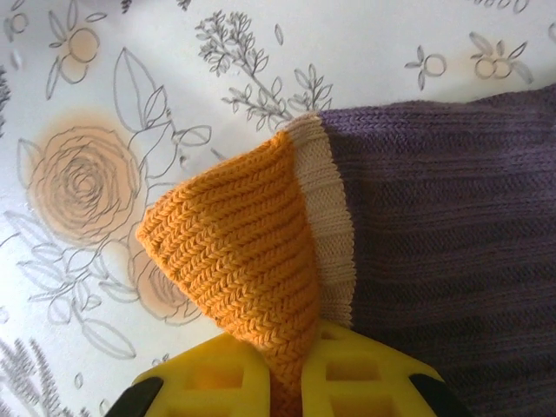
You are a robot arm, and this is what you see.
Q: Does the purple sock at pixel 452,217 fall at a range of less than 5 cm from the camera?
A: No.
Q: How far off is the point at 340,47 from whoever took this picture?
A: Approx. 9.4 cm.
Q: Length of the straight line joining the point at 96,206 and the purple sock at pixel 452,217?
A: Approx. 10.4 cm.
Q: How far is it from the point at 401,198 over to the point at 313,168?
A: Approx. 2.3 cm.
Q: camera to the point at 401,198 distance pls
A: Approx. 8.5 cm.
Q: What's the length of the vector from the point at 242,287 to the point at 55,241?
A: Approx. 7.8 cm.
